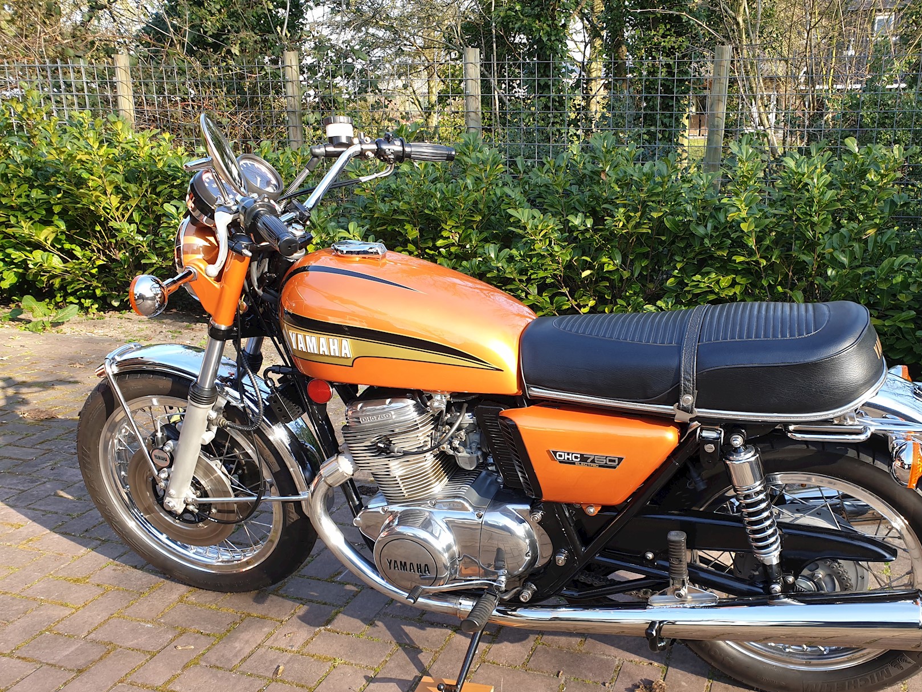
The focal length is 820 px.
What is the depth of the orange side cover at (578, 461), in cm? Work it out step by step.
Endpoints: (500, 419), (679, 440)
Real size ~ 34.8 cm
Size in pixels = sqrt((679 - 500)**2 + (440 - 419)**2) = 180 px
Depth = focal length * real size / size in pixels = 820 * 34.8 / 180 = 158.5 cm
